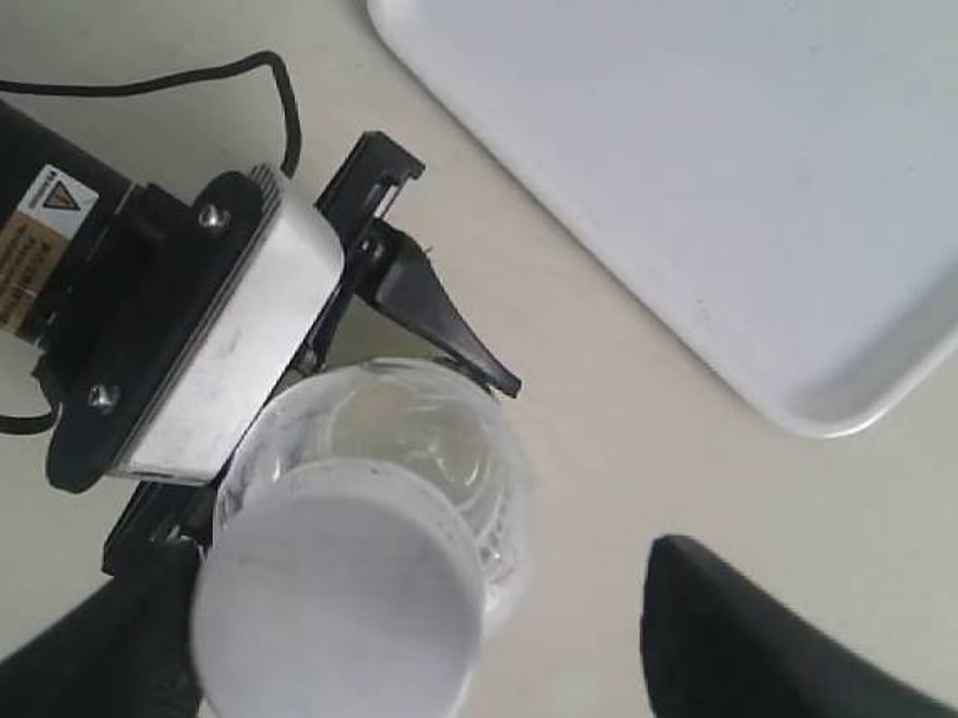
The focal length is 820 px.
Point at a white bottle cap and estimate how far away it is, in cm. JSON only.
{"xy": [342, 589], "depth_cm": 10.5}
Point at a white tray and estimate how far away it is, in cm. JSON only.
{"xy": [751, 158], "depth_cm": 32.4}
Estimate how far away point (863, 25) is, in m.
0.317
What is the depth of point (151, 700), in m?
0.097
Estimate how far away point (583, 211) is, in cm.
33.0
